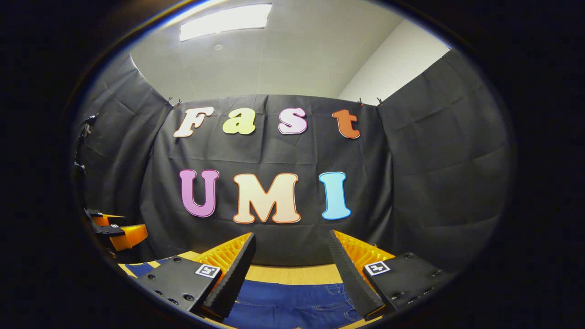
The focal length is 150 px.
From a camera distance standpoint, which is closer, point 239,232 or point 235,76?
point 239,232

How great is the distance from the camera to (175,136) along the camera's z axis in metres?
0.856

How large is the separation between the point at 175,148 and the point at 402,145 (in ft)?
5.555

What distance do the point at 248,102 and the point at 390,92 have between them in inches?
56.10

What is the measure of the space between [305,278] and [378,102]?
189.5 centimetres

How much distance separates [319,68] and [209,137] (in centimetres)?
215.3

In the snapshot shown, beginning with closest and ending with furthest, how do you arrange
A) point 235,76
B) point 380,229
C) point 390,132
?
point 380,229
point 390,132
point 235,76

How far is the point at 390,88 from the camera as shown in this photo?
3.506 ft

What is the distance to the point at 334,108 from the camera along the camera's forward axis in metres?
1.098

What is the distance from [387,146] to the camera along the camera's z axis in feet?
3.234

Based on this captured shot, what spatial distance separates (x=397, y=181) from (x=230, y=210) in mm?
1125

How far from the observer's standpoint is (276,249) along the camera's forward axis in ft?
2.276

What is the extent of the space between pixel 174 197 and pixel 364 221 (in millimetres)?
1224

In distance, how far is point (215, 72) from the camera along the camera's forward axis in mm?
1712

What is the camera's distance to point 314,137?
0.953m

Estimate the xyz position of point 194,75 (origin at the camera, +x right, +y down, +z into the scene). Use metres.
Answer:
(-1.752, -1.890, 1.621)

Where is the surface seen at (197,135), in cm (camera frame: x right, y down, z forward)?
(-70.1, -26.8, 88.2)

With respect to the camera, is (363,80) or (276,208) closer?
(276,208)

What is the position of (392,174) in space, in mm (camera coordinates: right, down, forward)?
(748, 53, 905)

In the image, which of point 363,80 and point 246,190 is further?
point 363,80

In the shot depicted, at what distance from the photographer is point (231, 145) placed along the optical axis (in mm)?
883

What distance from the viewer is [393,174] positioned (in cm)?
90.4

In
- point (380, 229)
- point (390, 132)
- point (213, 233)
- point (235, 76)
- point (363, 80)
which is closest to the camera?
point (213, 233)
